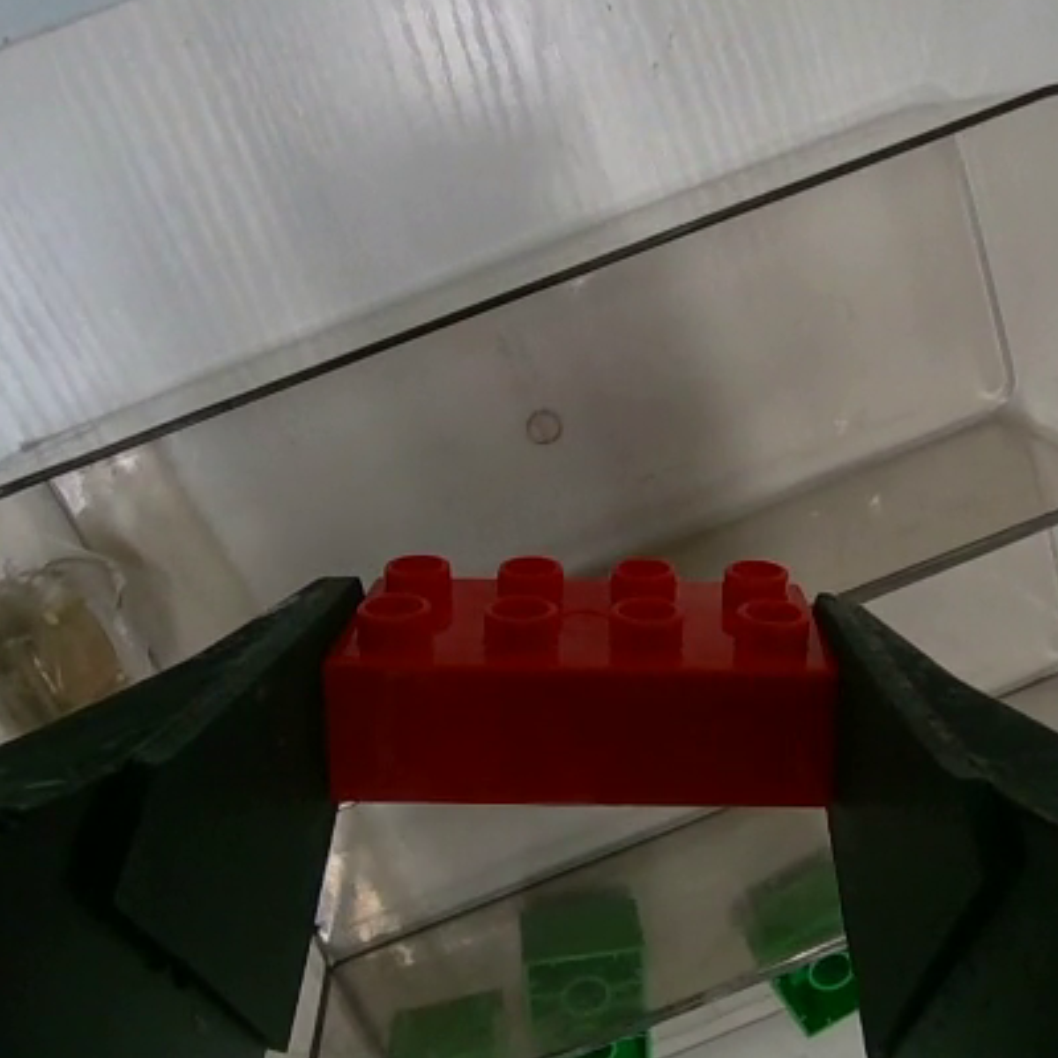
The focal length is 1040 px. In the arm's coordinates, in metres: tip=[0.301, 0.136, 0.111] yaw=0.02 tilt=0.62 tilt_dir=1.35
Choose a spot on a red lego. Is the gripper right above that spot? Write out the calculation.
Red lego: pixel (525, 686)
Going straight down, the gripper lands at: (584, 612)
Gap right in the picture ≈ -0.010 m
Gap up in the picture ≈ 0.002 m
Picture right, in the arm's axes = (cos(yaw), sin(yaw)) = (cos(0.02), sin(0.02)) = (1.000, 0.020)
Picture up, in the arm's axes = (-sin(yaw), cos(yaw)) = (-0.020, 1.000)
Move = gap right × picture right + gap up × picture up = -0.010 × (1.000, 0.020) + 0.002 × (-0.020, 1.000) = (-0.010, 0.002) m
New position = tip + move = (0.301, 0.136) + (-0.010, 0.002) = (0.291, 0.138) m
Distance to move = √((-0.010)² + 0.002²) = 0.010 m
Lined up (within 0.02 m)? 0.010 < 0.02, so yes
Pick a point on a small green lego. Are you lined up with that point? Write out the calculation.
Small green lego: pixel (818, 990)
Going straight down, the gripper lands at: (584, 612)
Gap right in the picture ≈ 0.074 m
Gap up in the picture ≈ -0.148 m
Picture right, in the arm's axes = (cos(yaw), sin(yaw)) = (cos(0.02), sin(0.02)) = (1.000, 0.020)
Picture up, in the arm's axes = (-sin(yaw), cos(yaw)) = (-0.020, 1.000)
Move = gap right × picture right + gap up × picture up = 0.074 × (1.000, 0.020) + (-0.148) × (-0.020, 1.000) = (0.077, -0.147) m
New position = tip + move = (0.301, 0.136) + (0.077, -0.147) = (0.378, -0.011) m
Distance to move = √(0.077² + (-0.147)²) = 0.166 m
Lined up (within 0.02 m)? 0.166 ≥ 0.02, so no
